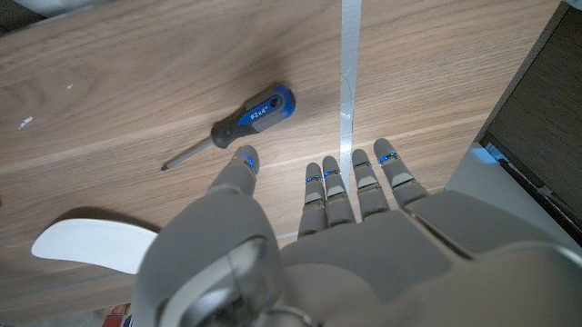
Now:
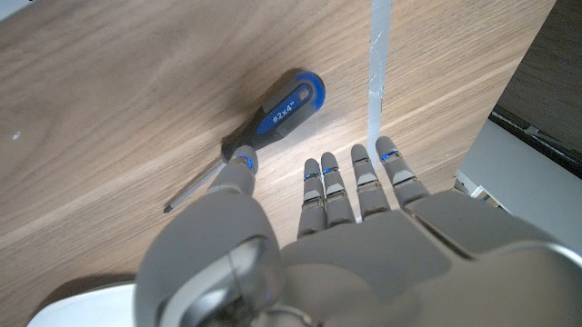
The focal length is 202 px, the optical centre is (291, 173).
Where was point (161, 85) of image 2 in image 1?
[173, 73]
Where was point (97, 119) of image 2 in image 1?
[125, 87]
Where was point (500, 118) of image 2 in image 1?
[515, 170]
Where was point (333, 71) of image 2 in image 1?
[308, 90]
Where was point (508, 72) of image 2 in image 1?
[476, 124]
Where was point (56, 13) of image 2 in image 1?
[112, 14]
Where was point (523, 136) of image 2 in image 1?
[534, 194]
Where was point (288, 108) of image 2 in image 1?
[263, 110]
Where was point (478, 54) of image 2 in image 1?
[443, 102]
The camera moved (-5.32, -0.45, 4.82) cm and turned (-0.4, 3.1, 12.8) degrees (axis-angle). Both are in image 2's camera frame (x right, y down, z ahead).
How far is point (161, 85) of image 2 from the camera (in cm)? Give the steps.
Match in image 1: (173, 73)
Lens distortion: small, but non-square pixels can throw off triangulation
Depth ~ 15.4 cm
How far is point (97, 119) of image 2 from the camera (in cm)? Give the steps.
Match in image 1: (125, 87)
Lens distortion: small, but non-square pixels can throw off triangulation
Depth ~ 15.5 cm
